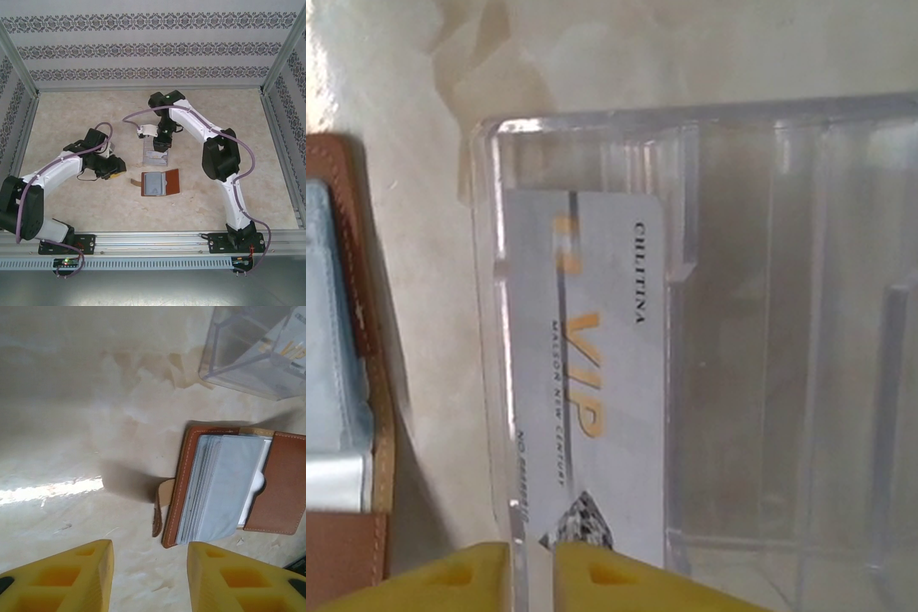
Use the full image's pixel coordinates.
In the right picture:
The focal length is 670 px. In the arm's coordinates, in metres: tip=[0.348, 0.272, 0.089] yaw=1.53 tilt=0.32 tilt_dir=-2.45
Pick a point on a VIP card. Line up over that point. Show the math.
VIP card: pixel (605, 383)
Going straight down, the gripper lands at: (580, 445)
Error right in the image: about 0.005 m
Error up in the image: about 0.014 m
Image right, in the arm's axes = (cos(yaw), sin(yaw)) = (cos(1.53), sin(1.53)) = (0.041, 0.999)
Image up, in the arm's axes = (-sin(yaw), cos(yaw)) = (-0.999, 0.041)
Move = error right * image right + error up * image up = 0.005 * (0.041, 0.999) + 0.014 * (-0.999, 0.041) = (-0.014, 0.006) m
New position = tip + move = (0.348, 0.272) + (-0.014, 0.006) = (0.334, 0.278) m
Length of the move = sqrt((-0.014)^2 + 0.006^2) = 0.015 m
Already lined up (within 0.02 m)? 0.015 < 0.02, so yes
